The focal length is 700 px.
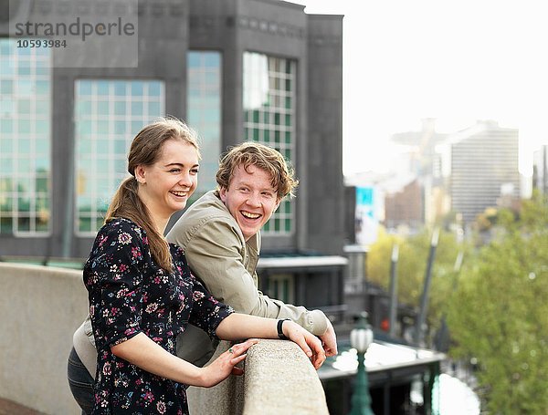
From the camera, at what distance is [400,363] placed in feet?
79.9

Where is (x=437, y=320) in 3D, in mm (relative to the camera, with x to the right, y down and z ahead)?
(12864, 8887, 54750)

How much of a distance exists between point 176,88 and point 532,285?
1908 cm

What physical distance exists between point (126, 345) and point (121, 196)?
655mm

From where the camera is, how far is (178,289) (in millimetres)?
3004

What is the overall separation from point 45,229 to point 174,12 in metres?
12.7

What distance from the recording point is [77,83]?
34812 millimetres

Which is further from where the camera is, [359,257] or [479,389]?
[359,257]

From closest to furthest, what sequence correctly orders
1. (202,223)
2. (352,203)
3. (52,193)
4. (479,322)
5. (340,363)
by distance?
(202,223) < (340,363) < (479,322) < (52,193) < (352,203)

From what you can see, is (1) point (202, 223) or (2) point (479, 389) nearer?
(1) point (202, 223)

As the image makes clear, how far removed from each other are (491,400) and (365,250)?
37.2 metres

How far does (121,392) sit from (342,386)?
21261 mm

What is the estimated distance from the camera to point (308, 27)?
40.4 metres

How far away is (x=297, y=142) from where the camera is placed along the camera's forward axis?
39.7 meters

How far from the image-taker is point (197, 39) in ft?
120

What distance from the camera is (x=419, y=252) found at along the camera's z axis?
2726 inches

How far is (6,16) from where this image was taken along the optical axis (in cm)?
3434

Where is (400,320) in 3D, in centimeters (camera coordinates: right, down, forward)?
(1252, 1121, 6906)

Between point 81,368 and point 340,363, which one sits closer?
point 81,368

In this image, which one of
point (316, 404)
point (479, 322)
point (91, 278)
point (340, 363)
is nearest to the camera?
point (316, 404)

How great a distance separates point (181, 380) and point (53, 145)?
113ft

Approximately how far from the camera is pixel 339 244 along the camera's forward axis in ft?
135

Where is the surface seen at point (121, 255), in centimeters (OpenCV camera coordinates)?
(-60, 19, 273)
